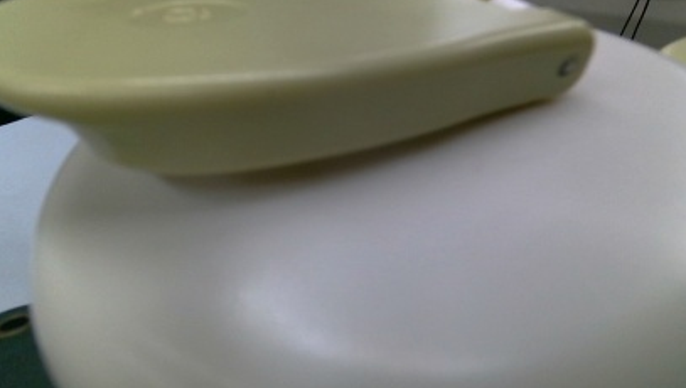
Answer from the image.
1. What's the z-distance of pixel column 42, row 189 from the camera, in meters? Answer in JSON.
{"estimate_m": 0.238}
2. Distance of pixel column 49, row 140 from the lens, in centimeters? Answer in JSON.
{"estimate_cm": 29.1}
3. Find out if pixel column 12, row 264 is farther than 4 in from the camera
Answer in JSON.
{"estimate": true}
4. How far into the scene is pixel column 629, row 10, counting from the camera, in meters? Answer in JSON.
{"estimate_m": 1.036}
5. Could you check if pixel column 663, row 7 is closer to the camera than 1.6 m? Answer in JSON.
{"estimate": true}
